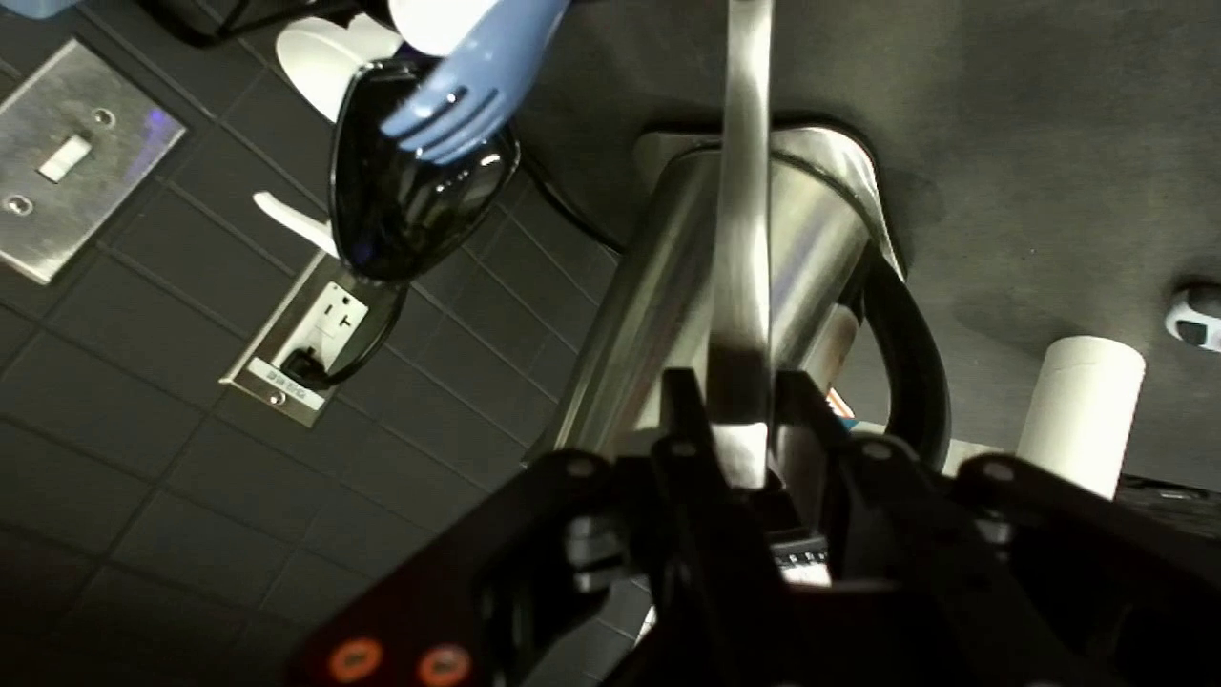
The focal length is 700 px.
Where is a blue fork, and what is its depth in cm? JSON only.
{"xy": [468, 96], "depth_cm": 18.9}
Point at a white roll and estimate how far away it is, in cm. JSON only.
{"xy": [1091, 375], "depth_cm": 43.0}
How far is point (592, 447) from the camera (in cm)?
36.7
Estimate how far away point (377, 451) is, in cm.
50.8
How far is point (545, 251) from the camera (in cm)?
59.8
